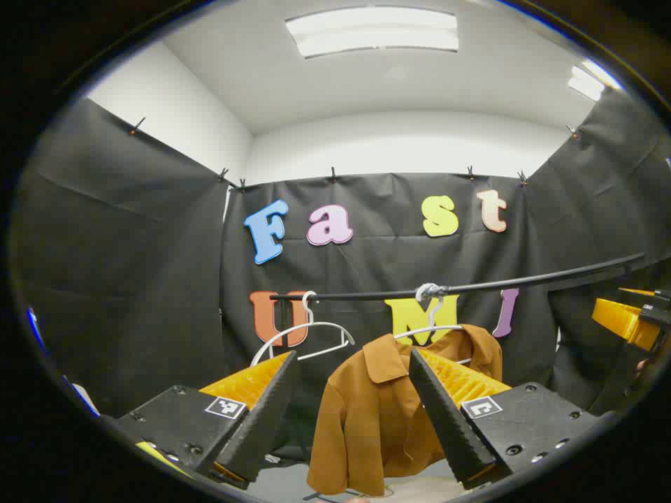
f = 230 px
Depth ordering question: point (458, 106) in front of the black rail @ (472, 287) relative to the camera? Nope
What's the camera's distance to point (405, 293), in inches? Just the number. 14.7
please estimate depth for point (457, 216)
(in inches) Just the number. 35.5
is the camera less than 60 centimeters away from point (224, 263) Nope
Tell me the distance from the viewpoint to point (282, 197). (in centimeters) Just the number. 112.2
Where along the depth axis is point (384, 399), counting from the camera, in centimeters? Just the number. 27.3
